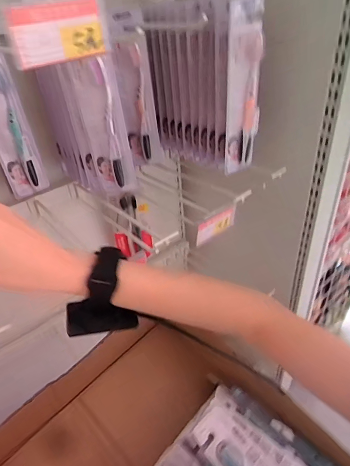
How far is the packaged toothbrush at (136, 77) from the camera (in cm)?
53.7
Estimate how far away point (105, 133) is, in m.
0.463
